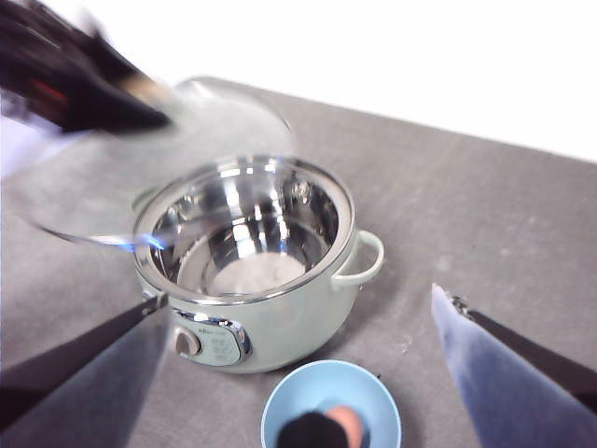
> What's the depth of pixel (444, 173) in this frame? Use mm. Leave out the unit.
693
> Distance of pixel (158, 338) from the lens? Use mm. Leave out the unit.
109
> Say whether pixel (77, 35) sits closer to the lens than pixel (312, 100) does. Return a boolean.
True
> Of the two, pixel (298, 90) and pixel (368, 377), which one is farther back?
pixel (298, 90)
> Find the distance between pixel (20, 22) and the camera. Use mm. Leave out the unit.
275
